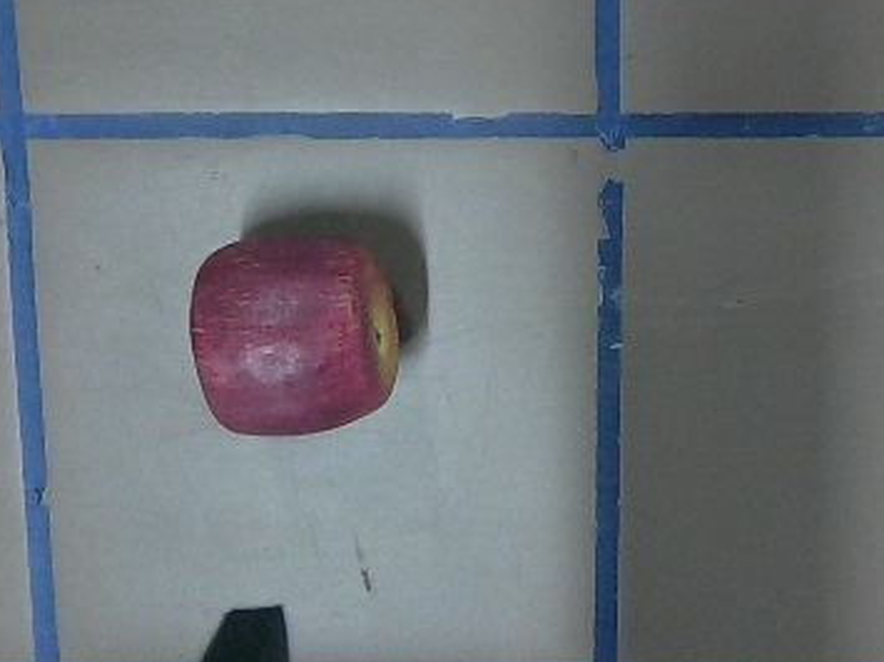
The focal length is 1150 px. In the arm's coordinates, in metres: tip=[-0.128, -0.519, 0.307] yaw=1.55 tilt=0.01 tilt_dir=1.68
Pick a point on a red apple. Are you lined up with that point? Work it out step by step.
Red apple: at (292, 314)
Going straight down, the gripper lands at: (571, 269)
Offset right in the image ≈ -0.100 m
Offset up in the image ≈ -0.004 m
Image right, in the arm's axes = (cos(yaw), sin(yaw)) = (cos(1.55), sin(1.55)) = (0.021, 1.000)
Image up, in the arm's axes = (-sin(yaw), cos(yaw)) = (-1.000, 0.021)
Move = offset right · image right + offset up · image up = -0.100 · (0.021, 1.000) + (-0.004) · (-1.000, 0.021) = (0.002, -0.100) m
Goal = tip + move = (-0.128, -0.519) + (0.002, -0.100) = (-0.126, -0.619) m
Length of the move = √(0.002² + (-0.100)²) = 0.100 m
Lined up (within 0.02 m)? 0.100 ≥ 0.02, so no
